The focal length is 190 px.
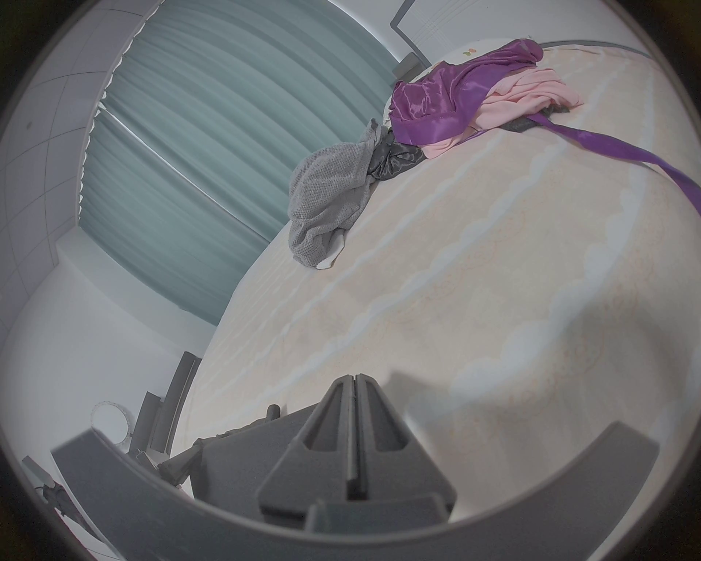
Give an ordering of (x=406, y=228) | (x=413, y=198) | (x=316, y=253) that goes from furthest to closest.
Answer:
(x=316, y=253) > (x=413, y=198) > (x=406, y=228)

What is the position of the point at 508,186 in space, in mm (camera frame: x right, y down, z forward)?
(119, -71, 107)

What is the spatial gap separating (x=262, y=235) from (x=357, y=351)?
1595mm

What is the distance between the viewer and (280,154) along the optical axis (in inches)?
44.41

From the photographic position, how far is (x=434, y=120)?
0.592ft

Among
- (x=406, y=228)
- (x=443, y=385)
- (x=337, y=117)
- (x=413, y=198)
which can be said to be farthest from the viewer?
(x=337, y=117)

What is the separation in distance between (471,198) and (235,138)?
1552mm

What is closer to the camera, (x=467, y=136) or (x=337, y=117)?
(x=467, y=136)

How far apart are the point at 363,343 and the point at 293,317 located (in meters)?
0.140

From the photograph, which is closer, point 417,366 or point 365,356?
point 417,366

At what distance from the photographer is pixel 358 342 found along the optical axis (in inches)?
5.36

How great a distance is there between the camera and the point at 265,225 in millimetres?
1428

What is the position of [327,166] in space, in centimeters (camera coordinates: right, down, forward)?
(-3.7, -18.7, 27.9)

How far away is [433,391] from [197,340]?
2.751 metres

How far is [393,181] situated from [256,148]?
132.8 cm

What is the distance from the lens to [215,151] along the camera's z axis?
1014 mm

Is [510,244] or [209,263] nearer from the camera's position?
[510,244]

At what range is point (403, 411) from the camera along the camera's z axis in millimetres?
84

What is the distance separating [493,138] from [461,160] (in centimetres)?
4.7

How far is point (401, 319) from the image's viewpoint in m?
0.120

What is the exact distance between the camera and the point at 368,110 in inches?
39.76

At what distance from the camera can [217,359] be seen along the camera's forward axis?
0.488 metres

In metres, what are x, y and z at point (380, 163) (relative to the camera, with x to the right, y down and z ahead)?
(0.052, -0.203, 0.291)
